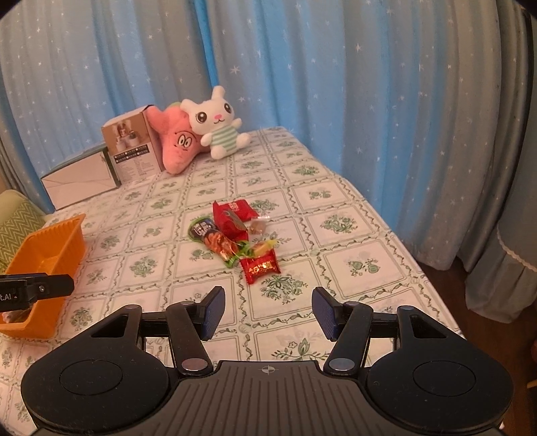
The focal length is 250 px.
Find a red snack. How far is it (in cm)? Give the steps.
Location: (254, 268)
Edge pixels: (244, 272), (276, 260)
Size in the image = sqrt((276 - 244)^2 + (272 - 260)^2) = 34 px
Real size ≈ 4.2 cm
Depth = focal length * real size / size in the image = 250 * 4.2 / 34 = 30.9 cm
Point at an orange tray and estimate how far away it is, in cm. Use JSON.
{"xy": [54, 249], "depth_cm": 40.3}
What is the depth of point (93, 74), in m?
0.665
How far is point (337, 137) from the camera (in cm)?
84.4
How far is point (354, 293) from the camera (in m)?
0.264
